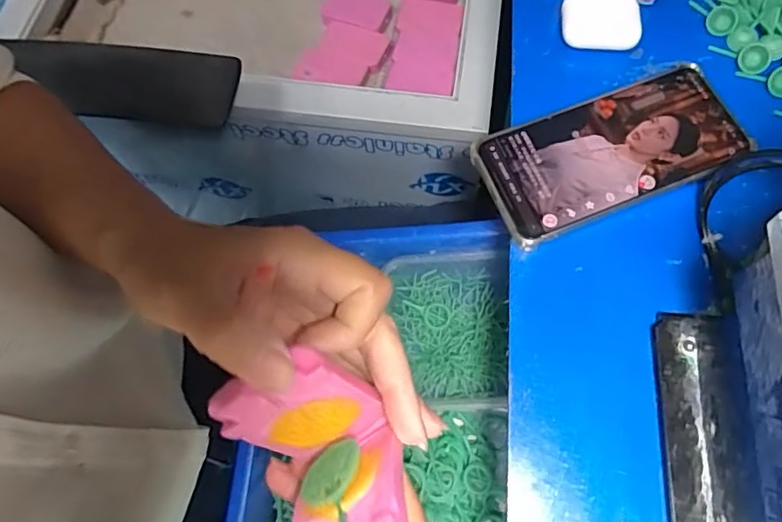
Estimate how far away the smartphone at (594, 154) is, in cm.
34.8
